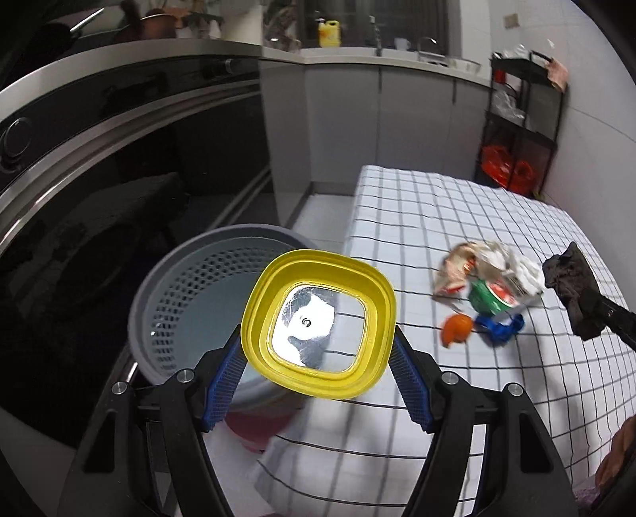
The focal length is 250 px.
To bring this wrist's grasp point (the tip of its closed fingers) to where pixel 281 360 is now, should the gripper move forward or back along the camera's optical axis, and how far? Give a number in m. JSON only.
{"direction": "back", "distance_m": 0.022}

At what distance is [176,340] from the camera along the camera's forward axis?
0.304 metres

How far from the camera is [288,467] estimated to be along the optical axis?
0.496 ft

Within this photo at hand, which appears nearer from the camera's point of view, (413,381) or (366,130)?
(413,381)

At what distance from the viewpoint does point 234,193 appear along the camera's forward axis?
563mm

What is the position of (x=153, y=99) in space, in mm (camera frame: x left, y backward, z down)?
(258, -246, -260)

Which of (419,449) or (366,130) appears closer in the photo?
(419,449)

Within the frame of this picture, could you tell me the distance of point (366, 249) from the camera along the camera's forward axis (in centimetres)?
33.1

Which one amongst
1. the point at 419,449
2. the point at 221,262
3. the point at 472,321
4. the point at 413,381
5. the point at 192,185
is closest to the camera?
the point at 413,381

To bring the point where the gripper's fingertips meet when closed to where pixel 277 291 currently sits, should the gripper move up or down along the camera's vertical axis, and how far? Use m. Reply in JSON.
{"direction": "up", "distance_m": 0.021}

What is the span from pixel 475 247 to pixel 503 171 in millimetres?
753

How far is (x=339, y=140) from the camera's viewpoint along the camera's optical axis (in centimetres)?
109.1

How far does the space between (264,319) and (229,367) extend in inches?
1.42

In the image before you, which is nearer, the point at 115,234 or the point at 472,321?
the point at 472,321

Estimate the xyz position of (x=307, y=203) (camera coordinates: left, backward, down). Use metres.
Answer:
(0.059, -1.265, -0.327)

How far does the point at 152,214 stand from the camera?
1.052 ft

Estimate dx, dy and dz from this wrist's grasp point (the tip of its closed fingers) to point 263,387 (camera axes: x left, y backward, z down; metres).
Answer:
(0.045, -0.050, 0.066)

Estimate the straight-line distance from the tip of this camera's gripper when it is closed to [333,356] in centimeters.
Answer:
10.4

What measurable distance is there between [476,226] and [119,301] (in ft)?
2.006

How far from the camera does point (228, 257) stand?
372mm

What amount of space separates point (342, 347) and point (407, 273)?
13.3cm

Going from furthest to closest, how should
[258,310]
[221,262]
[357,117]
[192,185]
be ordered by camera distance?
[357,117]
[192,185]
[221,262]
[258,310]

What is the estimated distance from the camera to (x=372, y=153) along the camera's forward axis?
1.100 metres

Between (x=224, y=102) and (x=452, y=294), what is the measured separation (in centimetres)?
57.2

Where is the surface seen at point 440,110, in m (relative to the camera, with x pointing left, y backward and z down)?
(-0.560, -0.852, -0.711)

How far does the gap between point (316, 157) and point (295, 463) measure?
1.258 metres

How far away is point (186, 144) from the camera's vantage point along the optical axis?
36.0 cm
